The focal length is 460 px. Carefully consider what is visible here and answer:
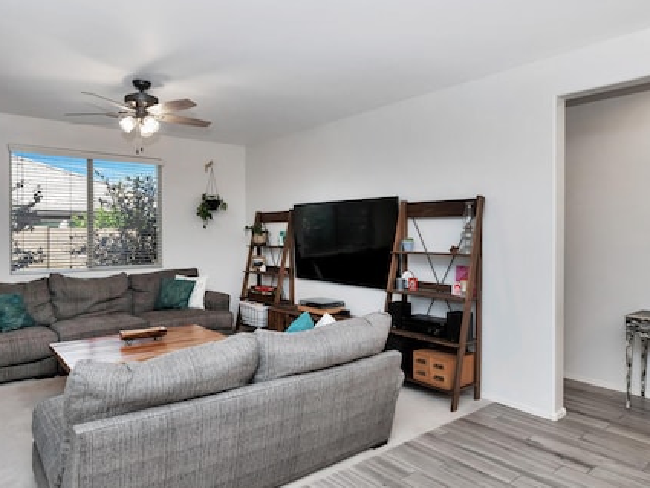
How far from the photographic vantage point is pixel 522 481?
2.59 metres

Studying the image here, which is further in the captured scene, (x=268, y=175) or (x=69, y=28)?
(x=268, y=175)

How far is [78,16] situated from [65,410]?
7.39 feet

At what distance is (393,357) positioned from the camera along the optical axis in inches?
111

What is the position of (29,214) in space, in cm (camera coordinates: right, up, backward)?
(-327, 32, -480)

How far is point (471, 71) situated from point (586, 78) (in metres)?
0.79

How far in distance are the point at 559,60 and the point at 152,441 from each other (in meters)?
3.59

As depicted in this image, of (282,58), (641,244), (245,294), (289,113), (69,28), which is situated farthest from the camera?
(245,294)

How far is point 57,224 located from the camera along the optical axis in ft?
16.4

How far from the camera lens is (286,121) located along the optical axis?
17.3 ft

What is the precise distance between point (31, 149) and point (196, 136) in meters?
1.94

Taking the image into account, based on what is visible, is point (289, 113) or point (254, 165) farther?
point (254, 165)

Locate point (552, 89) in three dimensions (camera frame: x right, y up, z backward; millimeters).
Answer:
(1606, 1095, -3547)

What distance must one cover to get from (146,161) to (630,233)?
5.10 m

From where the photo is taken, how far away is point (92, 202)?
5.25 metres

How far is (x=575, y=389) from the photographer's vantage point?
418 centimetres

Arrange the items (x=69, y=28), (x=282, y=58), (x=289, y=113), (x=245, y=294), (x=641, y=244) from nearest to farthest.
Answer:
(x=69, y=28) → (x=282, y=58) → (x=641, y=244) → (x=289, y=113) → (x=245, y=294)

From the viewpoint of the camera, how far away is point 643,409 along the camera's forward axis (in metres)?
3.77

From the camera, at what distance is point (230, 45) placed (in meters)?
3.12

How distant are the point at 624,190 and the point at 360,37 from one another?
2683mm

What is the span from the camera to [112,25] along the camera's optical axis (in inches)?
109

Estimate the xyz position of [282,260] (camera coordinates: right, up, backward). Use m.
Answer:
(-0.55, -0.21, -5.63)

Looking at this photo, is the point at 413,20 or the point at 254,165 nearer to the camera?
the point at 413,20
